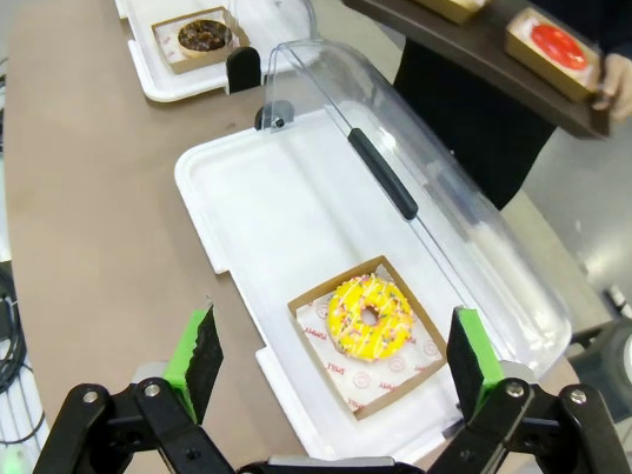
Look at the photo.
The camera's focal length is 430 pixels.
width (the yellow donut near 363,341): 9.2 centimeters
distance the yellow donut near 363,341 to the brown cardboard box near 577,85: 36.6 centimeters
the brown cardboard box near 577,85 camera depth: 40.3 centimeters
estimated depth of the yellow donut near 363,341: 42.7 centimeters
